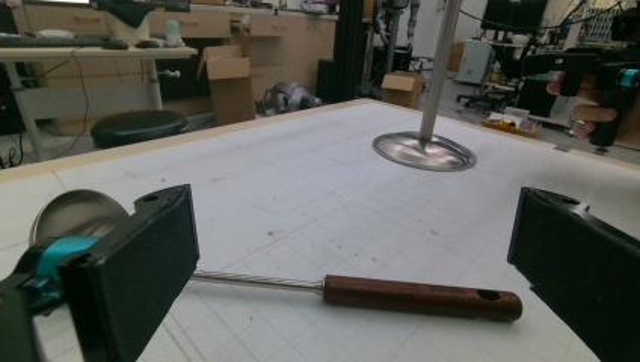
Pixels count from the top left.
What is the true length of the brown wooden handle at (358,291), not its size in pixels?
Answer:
I make the brown wooden handle at (358,291) about 12.6 cm.
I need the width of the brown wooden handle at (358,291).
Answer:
Approximately 1.8 cm.
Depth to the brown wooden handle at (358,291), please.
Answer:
It's roughly 20.8 cm from the lens.
